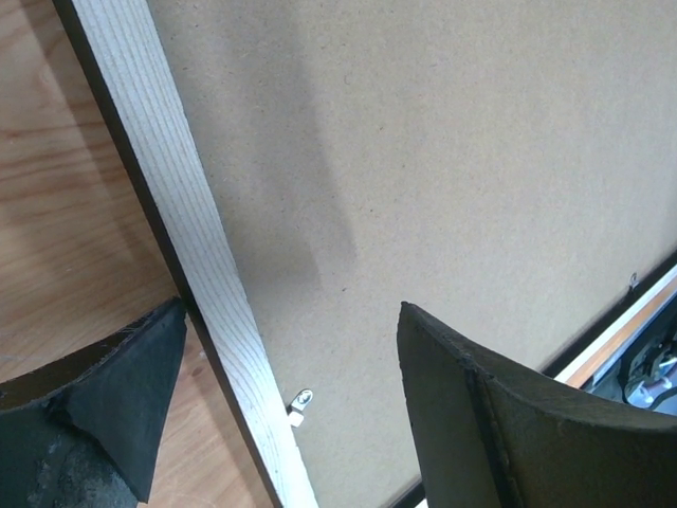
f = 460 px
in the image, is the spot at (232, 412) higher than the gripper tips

No.

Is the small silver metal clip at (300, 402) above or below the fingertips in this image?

Below.

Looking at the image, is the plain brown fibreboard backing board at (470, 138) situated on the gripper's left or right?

Right.

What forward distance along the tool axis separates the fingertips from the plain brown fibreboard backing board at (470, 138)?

Roughly 8.1 centimeters.

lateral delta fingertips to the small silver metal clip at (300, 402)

Right: 0.5 centimeters.

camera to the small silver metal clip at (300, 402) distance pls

Roughly 18.9 centimeters.

